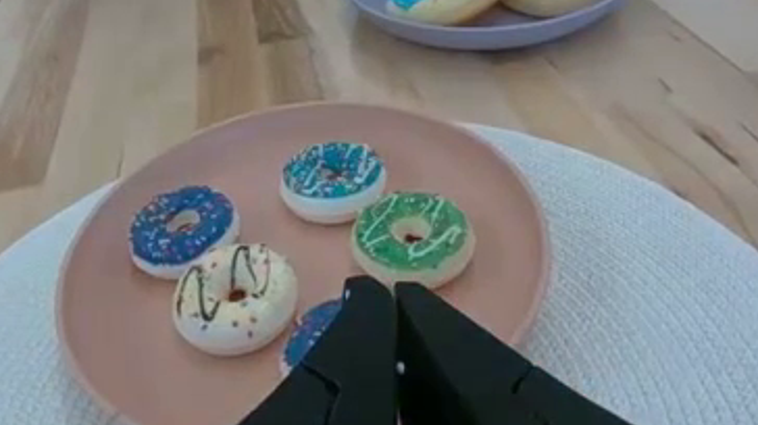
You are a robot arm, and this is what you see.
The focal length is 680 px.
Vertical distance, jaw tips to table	5 inches
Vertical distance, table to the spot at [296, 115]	1 inch
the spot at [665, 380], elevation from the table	0 inches
